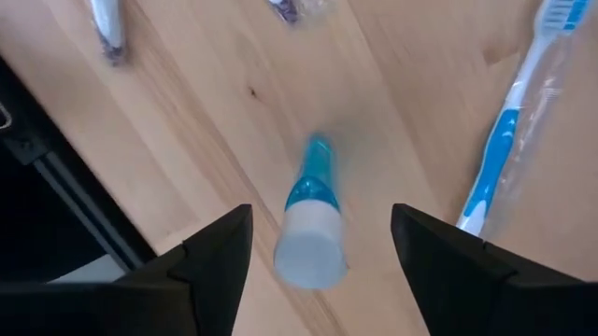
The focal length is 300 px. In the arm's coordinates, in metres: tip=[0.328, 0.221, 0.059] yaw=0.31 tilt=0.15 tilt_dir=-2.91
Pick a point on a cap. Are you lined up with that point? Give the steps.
Cap: pixel (311, 252)
Spot straight below the gripper: (327, 217)
Offset right in the picture ≈ -0.003 m
Offset up in the picture ≈ -0.001 m
Picture right, in the arm's axes = (cos(yaw), sin(yaw)) = (cos(0.31), sin(0.31)) = (0.952, 0.305)
Picture up, in the arm's axes = (-sin(yaw), cos(yaw)) = (-0.305, 0.952)
Move = offset right × picture right + offset up × picture up = -0.003 × (0.952, 0.305) + (-0.001) × (-0.305, 0.952) = (-0.003, -0.002) m
Goal = tip + move = (0.328, 0.221) + (-0.003, -0.002) = (0.325, 0.219) m
Distance to move = √((-0.003)² + (-0.002)²) = 0.004 m
Lined up (within 0.02 m)? 0.004 < 0.02, so yes
